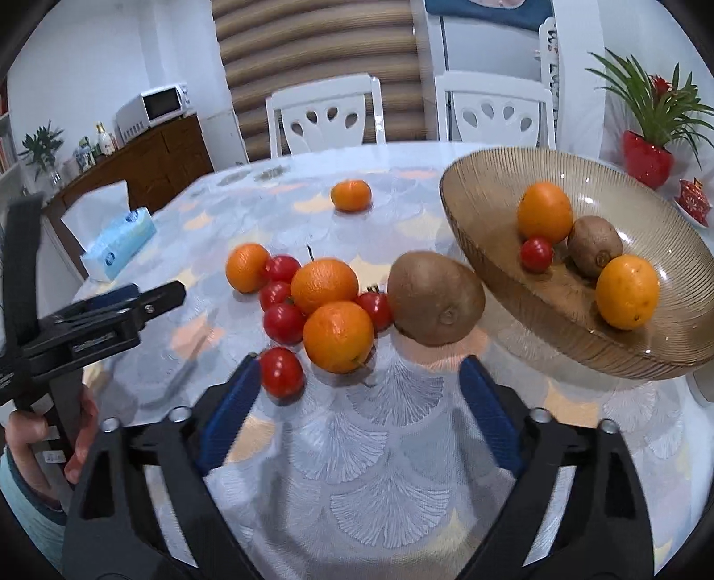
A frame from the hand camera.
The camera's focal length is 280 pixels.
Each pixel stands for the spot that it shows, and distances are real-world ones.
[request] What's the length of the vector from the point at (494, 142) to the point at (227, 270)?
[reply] Just about 76.5 cm.
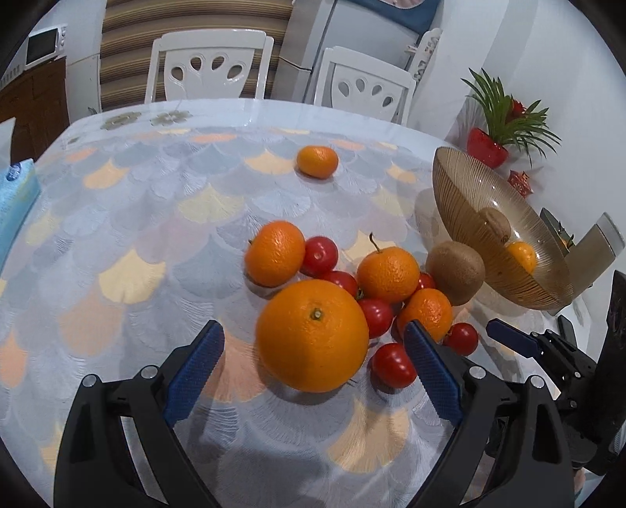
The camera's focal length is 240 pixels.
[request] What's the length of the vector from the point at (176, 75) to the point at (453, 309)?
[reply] Just about 84.6 cm.
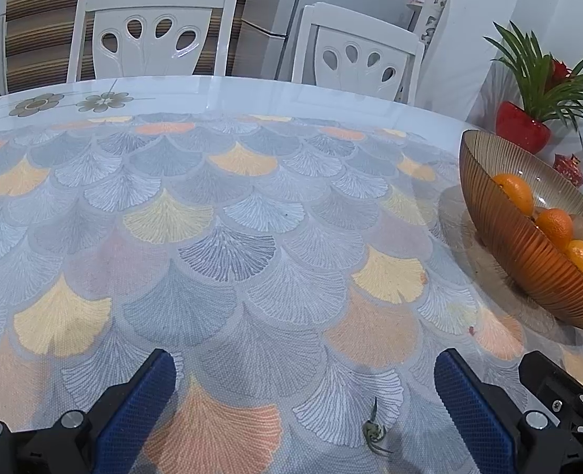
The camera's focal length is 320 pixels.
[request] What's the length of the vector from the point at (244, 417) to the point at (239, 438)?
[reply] Just about 1.0 cm.
